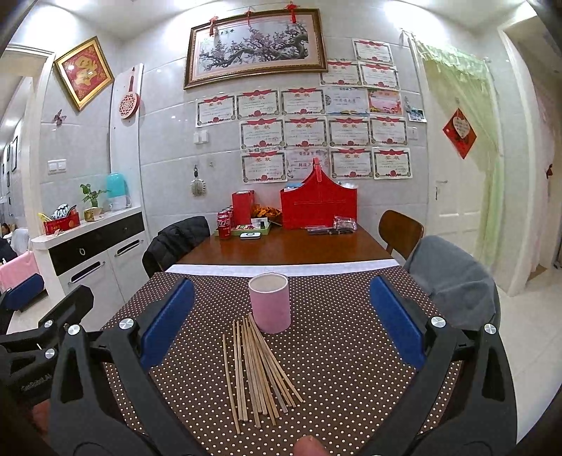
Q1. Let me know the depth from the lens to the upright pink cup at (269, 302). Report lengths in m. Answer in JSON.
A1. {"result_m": 0.385}

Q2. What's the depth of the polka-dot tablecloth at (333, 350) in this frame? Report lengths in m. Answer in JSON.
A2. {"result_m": 0.338}

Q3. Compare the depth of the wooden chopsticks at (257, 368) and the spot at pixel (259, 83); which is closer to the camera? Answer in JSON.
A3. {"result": "wooden chopsticks at (257, 368)"}

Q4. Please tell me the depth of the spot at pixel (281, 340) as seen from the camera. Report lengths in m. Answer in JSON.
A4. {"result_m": 0.381}

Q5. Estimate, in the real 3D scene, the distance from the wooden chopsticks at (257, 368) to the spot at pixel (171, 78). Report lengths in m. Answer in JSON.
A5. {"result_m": 1.704}

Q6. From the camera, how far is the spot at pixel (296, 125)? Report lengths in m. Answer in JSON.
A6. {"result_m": 1.220}

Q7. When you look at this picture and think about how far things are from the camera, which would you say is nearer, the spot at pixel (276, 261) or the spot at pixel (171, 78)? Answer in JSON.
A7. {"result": "spot at pixel (276, 261)"}

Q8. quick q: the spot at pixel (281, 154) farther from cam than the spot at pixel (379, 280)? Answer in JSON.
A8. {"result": true}

